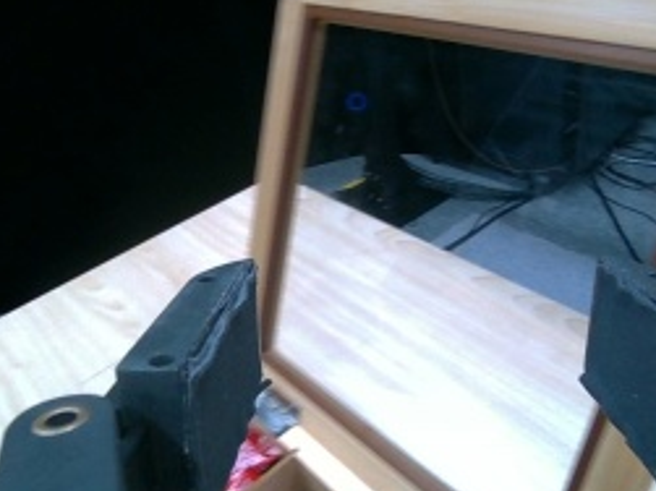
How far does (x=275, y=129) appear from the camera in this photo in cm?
30.1

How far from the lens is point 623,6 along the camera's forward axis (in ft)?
0.547

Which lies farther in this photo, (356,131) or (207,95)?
(207,95)

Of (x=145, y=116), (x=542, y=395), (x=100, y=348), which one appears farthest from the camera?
(x=145, y=116)

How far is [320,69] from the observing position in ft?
0.931

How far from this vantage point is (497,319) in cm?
23.0

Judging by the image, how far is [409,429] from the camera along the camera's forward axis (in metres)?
0.266

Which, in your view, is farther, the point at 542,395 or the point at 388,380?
the point at 388,380

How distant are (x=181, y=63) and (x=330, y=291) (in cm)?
116.8

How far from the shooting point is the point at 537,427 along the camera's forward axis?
0.707ft

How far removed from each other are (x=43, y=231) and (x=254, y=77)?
2.009 feet

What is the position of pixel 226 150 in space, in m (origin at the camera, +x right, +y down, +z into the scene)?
(-0.256, -0.243, 1.480)

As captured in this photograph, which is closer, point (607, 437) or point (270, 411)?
point (607, 437)

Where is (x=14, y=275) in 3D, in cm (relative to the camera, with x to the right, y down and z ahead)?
(-67.0, 6.5, 127.5)

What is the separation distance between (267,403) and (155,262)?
31.5 cm

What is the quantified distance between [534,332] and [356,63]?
0.475 ft

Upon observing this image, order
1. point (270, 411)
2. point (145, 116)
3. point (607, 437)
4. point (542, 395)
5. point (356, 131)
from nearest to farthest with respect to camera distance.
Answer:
point (607, 437) → point (542, 395) → point (356, 131) → point (270, 411) → point (145, 116)

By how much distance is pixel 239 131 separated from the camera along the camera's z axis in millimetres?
1488

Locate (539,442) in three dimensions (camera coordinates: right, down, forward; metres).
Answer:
(0.083, 0.077, 0.214)

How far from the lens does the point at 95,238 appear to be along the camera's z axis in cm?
135.0

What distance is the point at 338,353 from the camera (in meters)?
0.300

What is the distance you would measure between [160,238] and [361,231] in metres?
0.402

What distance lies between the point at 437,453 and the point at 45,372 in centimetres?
37.0
